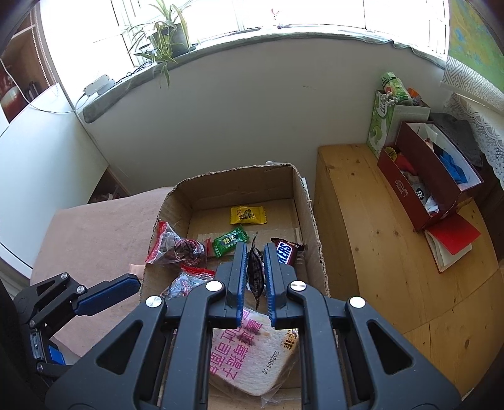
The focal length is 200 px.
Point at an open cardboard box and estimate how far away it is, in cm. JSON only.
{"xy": [302, 196], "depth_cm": 20.9}
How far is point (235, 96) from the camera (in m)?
0.56
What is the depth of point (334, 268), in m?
0.58
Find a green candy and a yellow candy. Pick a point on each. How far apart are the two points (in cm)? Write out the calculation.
Green candy: pixel (228, 243), depth ≈ 23.4 cm
Yellow candy: pixel (247, 215), depth ≈ 25.4 cm
Offset across the image ≈ 4.1 cm
Depth offset = 25.4 - 23.4 = 2.0 cm
Distance = sqrt(offset across the image^2 + depth offset^2) = sqrt(4.1^2 + 2.0^2) = 4.6 cm
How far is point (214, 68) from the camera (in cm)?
48.6
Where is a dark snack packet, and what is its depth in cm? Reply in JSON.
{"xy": [255, 271], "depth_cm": 11.5}
